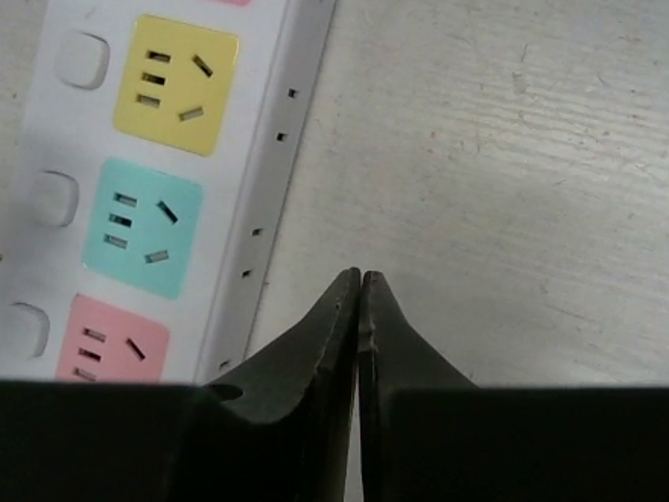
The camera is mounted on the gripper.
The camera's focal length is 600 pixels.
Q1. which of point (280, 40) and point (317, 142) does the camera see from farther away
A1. point (317, 142)

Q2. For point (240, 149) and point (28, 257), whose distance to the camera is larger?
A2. point (28, 257)

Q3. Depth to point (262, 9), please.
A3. 159 millimeters

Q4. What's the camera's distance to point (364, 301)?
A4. 121 millimeters

